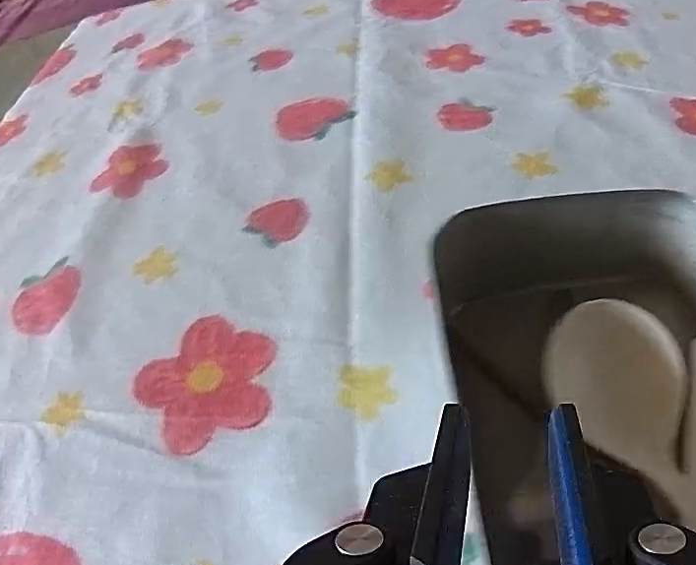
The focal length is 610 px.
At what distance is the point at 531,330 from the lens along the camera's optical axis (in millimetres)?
251

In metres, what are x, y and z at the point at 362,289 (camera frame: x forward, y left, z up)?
(0.284, -0.007, -0.003)

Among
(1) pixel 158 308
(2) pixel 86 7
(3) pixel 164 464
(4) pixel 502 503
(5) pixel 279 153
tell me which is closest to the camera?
(4) pixel 502 503

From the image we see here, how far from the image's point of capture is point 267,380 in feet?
0.85

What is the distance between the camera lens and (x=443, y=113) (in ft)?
1.22

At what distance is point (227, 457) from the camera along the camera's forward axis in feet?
0.78

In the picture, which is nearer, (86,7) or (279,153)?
(279,153)

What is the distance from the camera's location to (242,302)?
29.1cm

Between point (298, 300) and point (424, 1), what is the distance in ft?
1.13

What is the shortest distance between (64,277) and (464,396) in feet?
0.77

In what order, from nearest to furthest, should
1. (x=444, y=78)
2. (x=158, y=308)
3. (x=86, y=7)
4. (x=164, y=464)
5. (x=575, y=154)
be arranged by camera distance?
1. (x=164, y=464)
2. (x=158, y=308)
3. (x=575, y=154)
4. (x=444, y=78)
5. (x=86, y=7)

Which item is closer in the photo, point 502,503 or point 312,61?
point 502,503

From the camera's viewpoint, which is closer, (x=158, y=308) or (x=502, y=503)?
(x=502, y=503)

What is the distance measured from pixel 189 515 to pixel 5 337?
0.16 m

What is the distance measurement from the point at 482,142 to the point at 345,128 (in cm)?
8.8

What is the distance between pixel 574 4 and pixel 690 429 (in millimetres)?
415

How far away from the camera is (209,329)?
284 mm

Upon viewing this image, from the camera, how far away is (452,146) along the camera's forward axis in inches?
13.70

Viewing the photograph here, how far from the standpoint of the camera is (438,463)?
10.1cm

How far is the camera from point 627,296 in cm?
25.2

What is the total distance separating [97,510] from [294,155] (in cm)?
22.9

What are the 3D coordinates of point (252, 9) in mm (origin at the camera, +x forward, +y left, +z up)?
(533, 103, 254)

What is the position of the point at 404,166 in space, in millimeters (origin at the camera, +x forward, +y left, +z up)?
(341, -31, 66)
